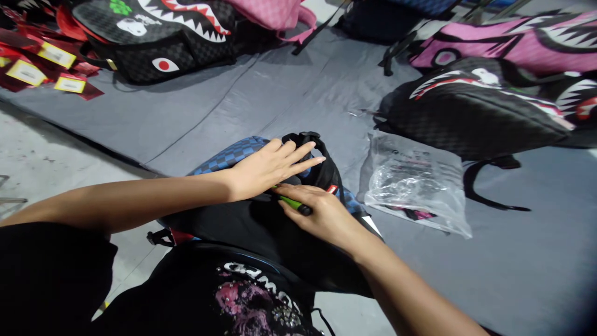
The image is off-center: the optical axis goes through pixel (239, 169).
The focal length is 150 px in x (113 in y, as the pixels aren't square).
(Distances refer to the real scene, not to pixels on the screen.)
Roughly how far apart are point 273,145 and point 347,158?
0.370m

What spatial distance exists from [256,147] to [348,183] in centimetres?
35.6

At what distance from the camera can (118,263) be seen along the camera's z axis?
3.424 ft

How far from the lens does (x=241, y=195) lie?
7.56 inches

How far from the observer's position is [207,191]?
0.176 m

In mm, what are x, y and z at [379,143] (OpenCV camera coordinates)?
(439, -107, 462)

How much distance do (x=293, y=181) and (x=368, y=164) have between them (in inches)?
12.65

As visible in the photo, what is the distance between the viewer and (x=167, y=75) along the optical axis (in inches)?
20.17

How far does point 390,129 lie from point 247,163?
0.589 meters

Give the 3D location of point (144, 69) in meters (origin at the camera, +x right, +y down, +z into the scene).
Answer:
(-0.301, -0.419, 0.467)

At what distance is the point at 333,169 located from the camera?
272mm

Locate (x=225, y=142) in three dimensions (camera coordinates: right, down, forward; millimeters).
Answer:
(-44, -111, 455)

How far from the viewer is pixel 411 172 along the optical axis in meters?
0.392

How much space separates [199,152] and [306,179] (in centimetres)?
30.5

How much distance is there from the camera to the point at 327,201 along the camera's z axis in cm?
19.1

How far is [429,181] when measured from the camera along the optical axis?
37.6cm

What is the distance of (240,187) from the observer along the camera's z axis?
0.186 metres

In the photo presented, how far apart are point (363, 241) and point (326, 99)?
627 millimetres
